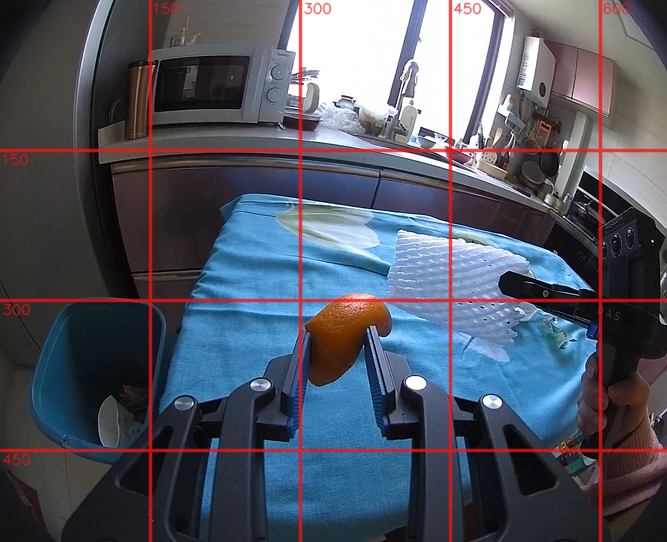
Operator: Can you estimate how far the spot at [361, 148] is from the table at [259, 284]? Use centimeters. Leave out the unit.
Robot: 51.6
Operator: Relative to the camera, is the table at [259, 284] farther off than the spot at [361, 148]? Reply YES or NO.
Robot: NO
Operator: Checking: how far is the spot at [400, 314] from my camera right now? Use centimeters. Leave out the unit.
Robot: 26.3
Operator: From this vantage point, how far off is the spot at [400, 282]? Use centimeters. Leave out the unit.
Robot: 17.7
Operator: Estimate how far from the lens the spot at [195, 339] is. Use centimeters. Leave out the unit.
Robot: 18.1
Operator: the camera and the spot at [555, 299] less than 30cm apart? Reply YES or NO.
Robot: YES
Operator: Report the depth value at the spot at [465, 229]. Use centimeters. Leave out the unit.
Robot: 49.3
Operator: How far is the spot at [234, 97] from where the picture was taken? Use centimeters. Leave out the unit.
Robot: 55.6
